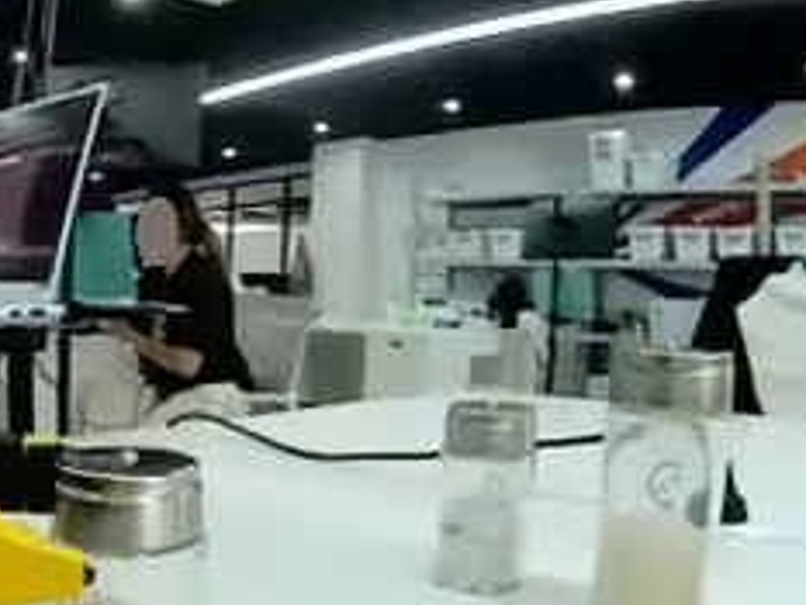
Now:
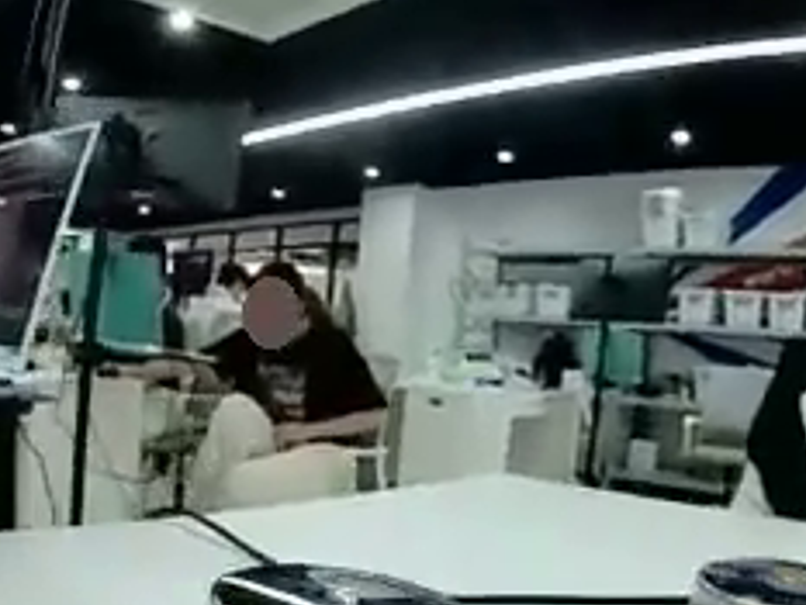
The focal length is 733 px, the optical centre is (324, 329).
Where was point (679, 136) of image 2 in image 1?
[623, 80]
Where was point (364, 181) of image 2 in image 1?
[314, 137]
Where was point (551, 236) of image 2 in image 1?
[500, 182]
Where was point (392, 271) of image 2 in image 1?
[344, 223]
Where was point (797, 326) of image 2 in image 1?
[742, 255]
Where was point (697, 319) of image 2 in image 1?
[647, 256]
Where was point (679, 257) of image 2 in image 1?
[627, 197]
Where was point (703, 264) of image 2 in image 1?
[651, 203]
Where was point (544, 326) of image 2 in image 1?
[497, 269]
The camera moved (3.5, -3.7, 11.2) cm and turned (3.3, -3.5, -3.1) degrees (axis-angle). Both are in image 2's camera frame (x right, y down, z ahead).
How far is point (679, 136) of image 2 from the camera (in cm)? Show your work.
Same point in image 1: (623, 80)
Lens distortion: too large to triangulate
Estimated depth ~ 486.5 cm
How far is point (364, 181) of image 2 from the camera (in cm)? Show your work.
Same point in image 1: (314, 137)
Lens distortion: small
Corrected for the turn = (314, 137) rotated by (-3.3, 3.5, 3.1) degrees = (368, 182)
Shift in x = 368 - 364 = 4 px, too small to triangulate
Estimated depth ~ 590.9 cm
